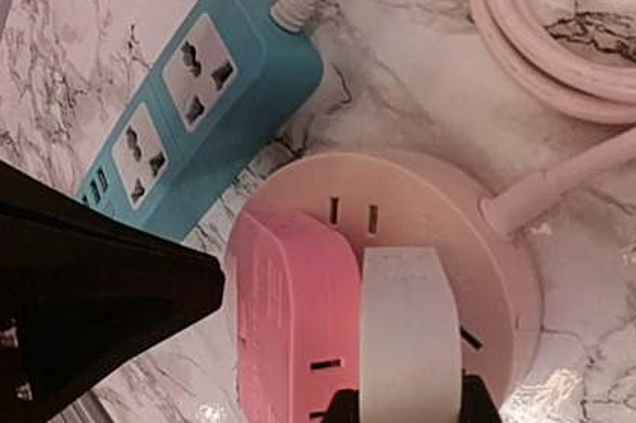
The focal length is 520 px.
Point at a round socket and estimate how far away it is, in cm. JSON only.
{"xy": [390, 199], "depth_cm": 13.7}
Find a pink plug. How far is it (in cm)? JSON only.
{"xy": [299, 276], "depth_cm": 10.9}
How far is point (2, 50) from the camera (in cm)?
39.3
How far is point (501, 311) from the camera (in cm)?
12.0
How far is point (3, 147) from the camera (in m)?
0.373
